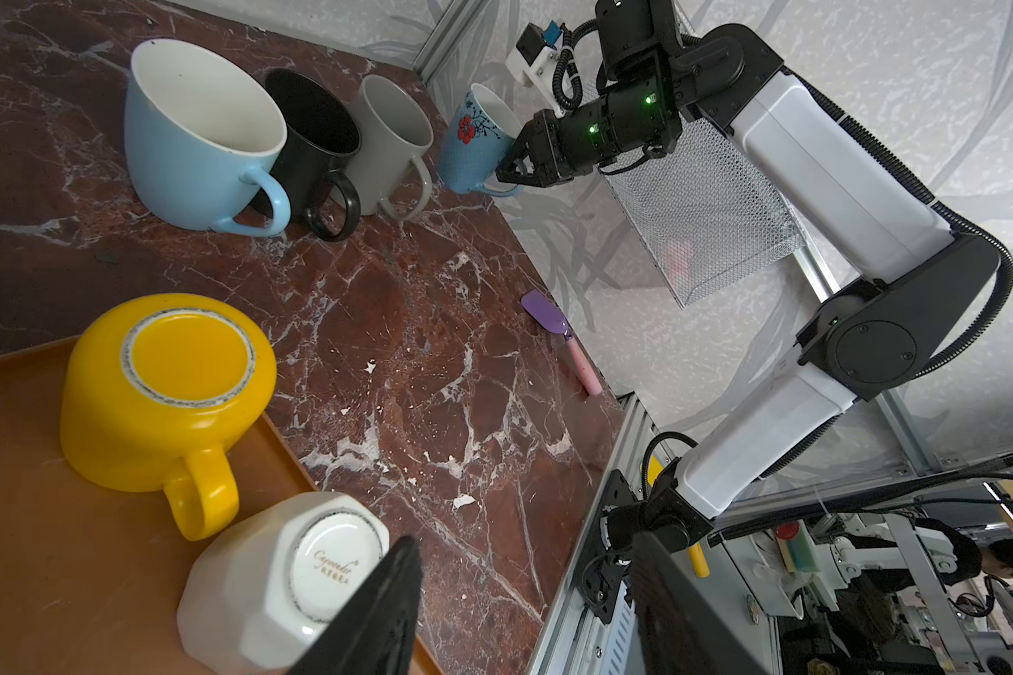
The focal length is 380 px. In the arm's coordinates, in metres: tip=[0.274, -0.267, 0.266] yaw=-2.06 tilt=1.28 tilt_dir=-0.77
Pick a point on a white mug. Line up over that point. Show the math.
White mug: at (280, 576)
Spot straight below the gripper: (304, 617)
Gap right in the image ~ -0.016 m
Gap up in the image ~ 0.012 m
Image right, in the arm's axes = (cos(yaw), sin(yaw)) = (cos(-2.06), sin(-2.06)) = (-0.470, -0.883)
Image up, in the arm's axes = (-sin(yaw), cos(yaw)) = (0.883, -0.470)
Move = gap right * image right + gap up * image up = -0.016 * (-0.470, -0.883) + 0.012 * (0.883, -0.470) = (0.018, 0.008) m
New position = tip + move = (0.274, -0.267) + (0.018, 0.008) = (0.292, -0.259) m
Distance to move = sqrt(0.018**2 + 0.008**2) = 0.01970 m
Lined up already (within 0.02 m)? 0.01970 < 0.02, so yes
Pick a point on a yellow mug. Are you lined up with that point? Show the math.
Yellow mug: at (161, 399)
Spot straight below the gripper: (304, 617)
Gap right in the image ~ -0.087 m
Gap up in the image ~ 0.072 m
Image right, in the arm's axes = (cos(yaw), sin(yaw)) = (cos(-2.06), sin(-2.06)) = (-0.470, -0.883)
Image up, in the arm's axes = (-sin(yaw), cos(yaw)) = (0.883, -0.470)
Move = gap right * image right + gap up * image up = -0.087 * (-0.470, -0.883) + 0.072 * (0.883, -0.470) = (0.104, 0.043) m
New position = tip + move = (0.274, -0.267) + (0.104, 0.043) = (0.378, -0.224) m
Distance to move = sqrt(0.104**2 + 0.043**2) = 0.113 m
Lined up (within 0.02 m)? 0.113 >= 0.02, so no
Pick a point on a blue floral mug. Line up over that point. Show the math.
Blue floral mug: at (473, 140)
Spot straight below the gripper: (304, 617)
Gap right in the image ~ 0.026 m
Gap up in the image ~ 0.433 m
Image right, in the arm's axes = (cos(yaw), sin(yaw)) = (cos(-2.06), sin(-2.06)) = (-0.470, -0.883)
Image up, in the arm's axes = (-sin(yaw), cos(yaw)) = (0.883, -0.470)
Move = gap right * image right + gap up * image up = 0.026 * (-0.470, -0.883) + 0.433 * (0.883, -0.470) = (0.370, -0.226) m
New position = tip + move = (0.274, -0.267) + (0.370, -0.226) = (0.644, -0.493) m
Distance to move = sqrt(0.370**2 + (-0.226)**2) = 0.434 m
Lined up already (within 0.02 m)? 0.434 >= 0.02, so no
